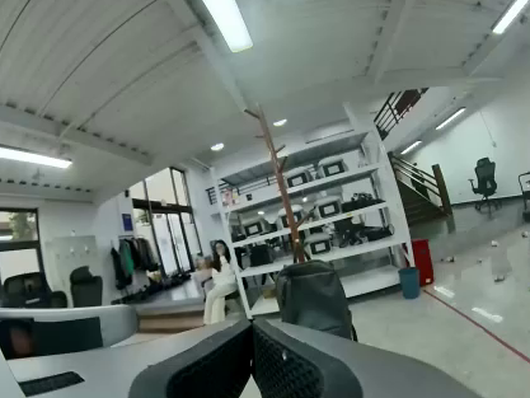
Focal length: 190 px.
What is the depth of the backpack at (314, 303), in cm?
76.9
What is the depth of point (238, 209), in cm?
218.2
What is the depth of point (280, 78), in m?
2.031
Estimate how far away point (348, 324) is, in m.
0.707
